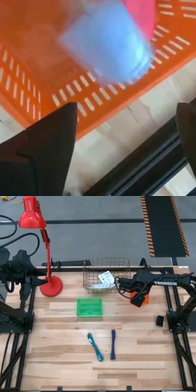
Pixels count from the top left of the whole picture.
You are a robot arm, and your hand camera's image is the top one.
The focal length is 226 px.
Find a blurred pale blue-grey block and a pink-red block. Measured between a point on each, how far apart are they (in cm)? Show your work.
Blurred pale blue-grey block: at (105, 39), depth: about 15.8 cm
Pink-red block: at (143, 4), depth: about 16.5 cm
Offset across the image: about 3.9 cm
Depth offset = 16.5 - 15.8 = 0.7 cm
Distance = sqrt(offset across the image^2 + depth offset^2) = sqrt(3.9^2 + 0.7^2) = 4.0 cm
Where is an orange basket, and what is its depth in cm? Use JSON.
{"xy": [57, 95], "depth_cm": 19.1}
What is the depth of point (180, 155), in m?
0.304
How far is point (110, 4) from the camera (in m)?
0.154
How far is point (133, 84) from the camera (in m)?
0.170
